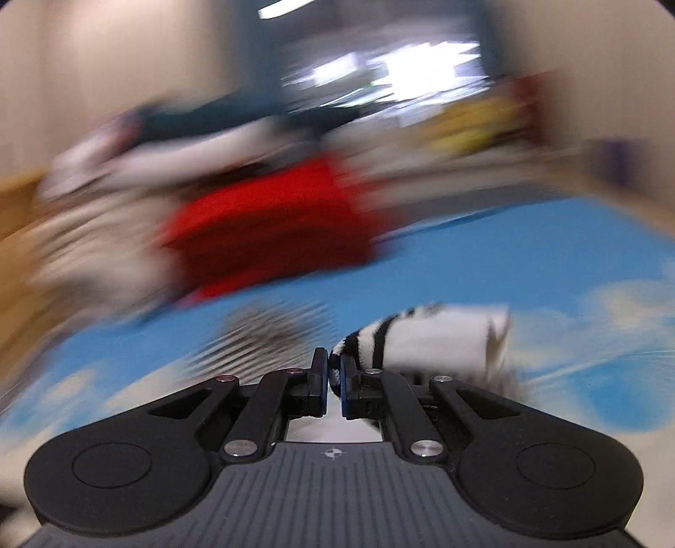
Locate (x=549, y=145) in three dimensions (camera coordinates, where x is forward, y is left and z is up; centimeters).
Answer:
(104.6, -92.7, 59.7)

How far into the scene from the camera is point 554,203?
85.0cm

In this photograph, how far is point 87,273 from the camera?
0.712m

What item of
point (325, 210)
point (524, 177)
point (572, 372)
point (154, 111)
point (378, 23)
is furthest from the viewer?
point (378, 23)

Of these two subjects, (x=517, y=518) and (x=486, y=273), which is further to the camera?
(x=486, y=273)

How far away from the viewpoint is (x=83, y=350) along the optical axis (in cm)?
66.4

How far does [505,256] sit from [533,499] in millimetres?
697

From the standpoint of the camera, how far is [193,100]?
101.6 centimetres

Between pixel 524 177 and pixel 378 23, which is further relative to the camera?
pixel 378 23

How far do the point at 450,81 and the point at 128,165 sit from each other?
1.906 m

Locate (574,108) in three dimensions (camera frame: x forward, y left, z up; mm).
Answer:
(890, -1007, 734)

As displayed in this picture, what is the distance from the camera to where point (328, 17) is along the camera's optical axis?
5.001ft

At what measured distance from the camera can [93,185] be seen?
71.1 centimetres

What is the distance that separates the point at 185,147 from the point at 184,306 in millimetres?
436

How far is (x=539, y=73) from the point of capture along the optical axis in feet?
2.980

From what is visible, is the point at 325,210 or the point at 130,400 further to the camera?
the point at 325,210

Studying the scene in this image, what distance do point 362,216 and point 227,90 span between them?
42.23 inches

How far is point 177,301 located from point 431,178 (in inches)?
39.36

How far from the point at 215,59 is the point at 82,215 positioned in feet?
2.988

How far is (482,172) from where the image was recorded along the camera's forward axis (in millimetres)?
1133

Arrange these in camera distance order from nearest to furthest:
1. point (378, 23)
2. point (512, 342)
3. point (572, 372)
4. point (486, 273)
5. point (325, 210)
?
1. point (572, 372)
2. point (512, 342)
3. point (486, 273)
4. point (325, 210)
5. point (378, 23)

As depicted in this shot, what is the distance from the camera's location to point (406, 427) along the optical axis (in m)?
0.065

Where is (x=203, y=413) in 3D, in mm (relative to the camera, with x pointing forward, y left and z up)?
(68, 32, -32)
